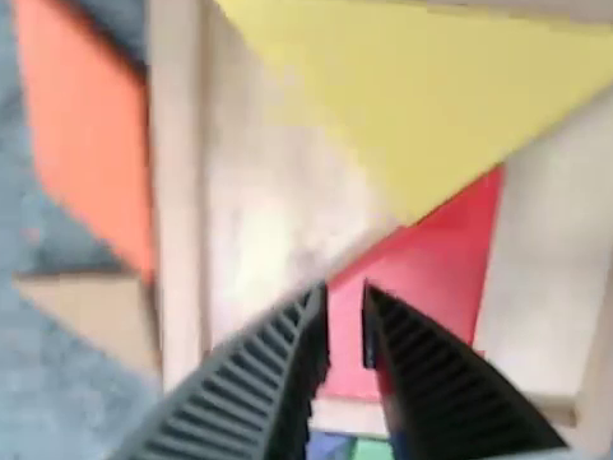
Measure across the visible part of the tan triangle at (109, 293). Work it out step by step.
True size ≈ 2.2 cm
Opposite edges: (81, 337), (125, 270)
Size in the image = √((125 − 81)² + (337 − 270)²) = 80 px
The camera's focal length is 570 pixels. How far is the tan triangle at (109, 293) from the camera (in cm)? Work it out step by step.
Distance = focal length × true size ÷ size in the image = 570 × 2.2 ÷ 80 = 15.7 cm
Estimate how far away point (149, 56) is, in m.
0.13
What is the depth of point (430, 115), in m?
0.13
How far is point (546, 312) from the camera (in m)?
0.15
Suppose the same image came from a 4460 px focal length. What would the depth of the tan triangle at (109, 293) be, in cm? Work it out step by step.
Distance = focal length × true size ÷ size in the image = 4460 × 2.2 ÷ 80 = 122.7 cm
